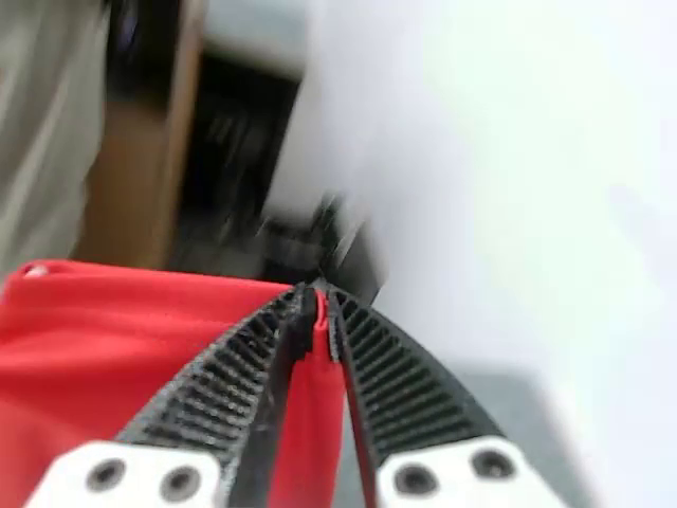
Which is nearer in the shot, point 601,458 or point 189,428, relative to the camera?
point 189,428

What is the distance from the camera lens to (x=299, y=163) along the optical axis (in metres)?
1.960

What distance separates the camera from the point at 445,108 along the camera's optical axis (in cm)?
103.4

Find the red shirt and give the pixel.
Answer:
(117, 329)

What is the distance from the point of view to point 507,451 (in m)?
0.076

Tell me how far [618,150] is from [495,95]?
316 mm

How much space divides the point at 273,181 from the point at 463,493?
2025 mm

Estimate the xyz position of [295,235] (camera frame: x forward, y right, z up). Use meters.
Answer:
(1.824, -0.143, 0.043)

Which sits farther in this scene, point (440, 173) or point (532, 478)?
point (440, 173)

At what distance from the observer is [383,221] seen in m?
1.284

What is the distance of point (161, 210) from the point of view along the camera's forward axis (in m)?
1.246

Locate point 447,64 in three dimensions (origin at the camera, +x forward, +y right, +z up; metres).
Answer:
(1.041, 0.248, 0.395)

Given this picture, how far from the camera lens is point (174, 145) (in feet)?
3.852

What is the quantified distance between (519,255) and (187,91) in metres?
0.834

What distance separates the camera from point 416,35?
1198mm

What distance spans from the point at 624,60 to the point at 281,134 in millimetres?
1477

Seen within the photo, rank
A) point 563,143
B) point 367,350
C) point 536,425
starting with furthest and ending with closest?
point 563,143 → point 536,425 → point 367,350

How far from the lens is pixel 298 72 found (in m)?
1.807
